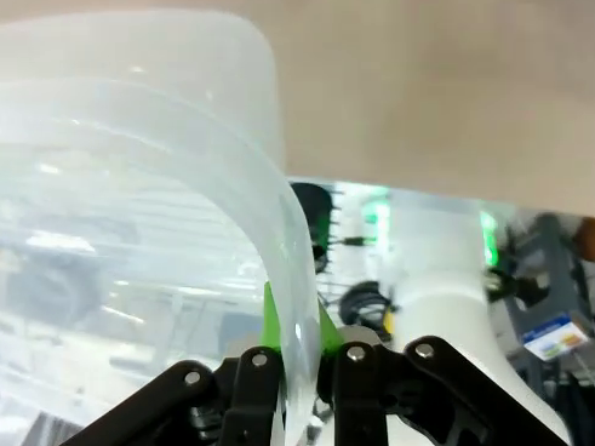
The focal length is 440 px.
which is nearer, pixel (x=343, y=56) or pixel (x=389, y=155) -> pixel (x=343, y=56)
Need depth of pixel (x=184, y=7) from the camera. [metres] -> 0.284 m
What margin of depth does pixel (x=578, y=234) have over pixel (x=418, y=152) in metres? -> 1.211 m
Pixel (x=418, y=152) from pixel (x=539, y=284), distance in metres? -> 1.467 m
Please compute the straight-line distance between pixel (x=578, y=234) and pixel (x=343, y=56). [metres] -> 1.707 m
